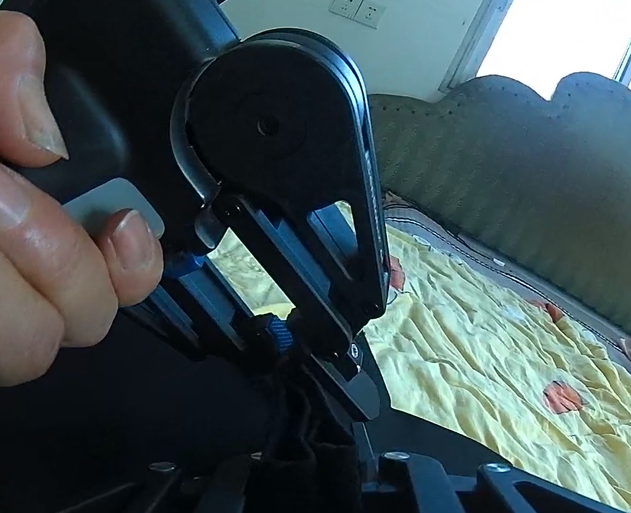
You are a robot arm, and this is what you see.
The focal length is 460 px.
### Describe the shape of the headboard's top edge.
wavy, scalloped

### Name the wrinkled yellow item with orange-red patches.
a bed cover

### what is distance of the spot at (622, 74) to the camera
1.35 m

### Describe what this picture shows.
A hand is next to a black mechanical device with blue parts, with a bed and a bright window in the background.

### What's the range from the camera to the green scalloped headboard at (550, 172)?
1.41 m

### Roughly how much farther back than the spot at (106, 270) is the spot at (419, 186)?
1.40 m

### closest to cam between the spot at (260, 43) and the spot at (567, 239)?
The spot at (260, 43)

